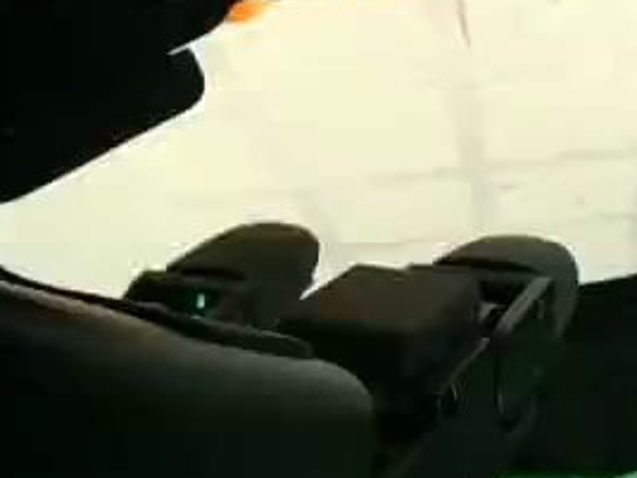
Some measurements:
(1) The point at (493, 110) is it farther from camera than the point at (621, 476)?
Solution: no
(2) What's the depth of the point at (593, 403) in this frame? I need it in cm.
Solution: 83.4
(3) Distance from the point at (621, 476) to the point at (293, 129)? I need it in cm.
Solution: 56.6
(4) Which of the two, the point at (293, 129) or the point at (177, 200), is further from the camera?
Solution: point at (177, 200)
